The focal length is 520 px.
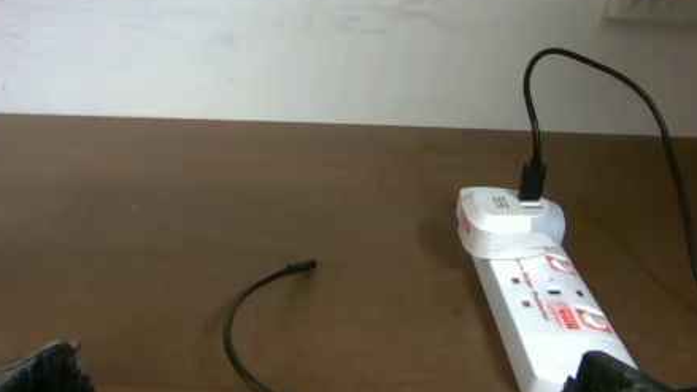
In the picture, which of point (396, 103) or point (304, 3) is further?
point (396, 103)

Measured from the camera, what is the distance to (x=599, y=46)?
0.590 meters

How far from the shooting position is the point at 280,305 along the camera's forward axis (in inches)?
13.87

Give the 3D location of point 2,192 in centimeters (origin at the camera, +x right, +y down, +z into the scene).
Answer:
(-31.2, -0.3, 45.1)

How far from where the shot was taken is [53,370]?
83 millimetres

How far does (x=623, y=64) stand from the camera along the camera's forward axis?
602 mm

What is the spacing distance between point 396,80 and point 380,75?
0.020m

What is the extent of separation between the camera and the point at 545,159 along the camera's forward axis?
0.574m

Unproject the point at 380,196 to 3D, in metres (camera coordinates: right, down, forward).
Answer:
(0.029, 0.000, 0.485)

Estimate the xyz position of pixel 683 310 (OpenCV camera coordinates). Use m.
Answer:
(0.238, 0.081, 0.374)

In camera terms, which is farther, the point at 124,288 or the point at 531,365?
the point at 124,288

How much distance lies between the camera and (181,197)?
461mm

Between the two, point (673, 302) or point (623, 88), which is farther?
point (623, 88)

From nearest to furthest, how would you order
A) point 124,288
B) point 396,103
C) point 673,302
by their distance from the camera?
1. point 124,288
2. point 673,302
3. point 396,103

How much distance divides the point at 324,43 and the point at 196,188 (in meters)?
0.222

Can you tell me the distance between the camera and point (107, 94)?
23.22 inches

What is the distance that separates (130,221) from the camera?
0.424 meters

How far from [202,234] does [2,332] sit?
0.151 metres

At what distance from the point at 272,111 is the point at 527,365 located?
0.418 metres

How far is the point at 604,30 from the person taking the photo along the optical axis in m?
0.581

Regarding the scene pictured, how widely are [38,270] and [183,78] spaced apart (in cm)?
29.3

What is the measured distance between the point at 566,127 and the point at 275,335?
1.566ft

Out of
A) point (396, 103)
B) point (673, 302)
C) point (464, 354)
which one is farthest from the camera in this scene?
point (396, 103)
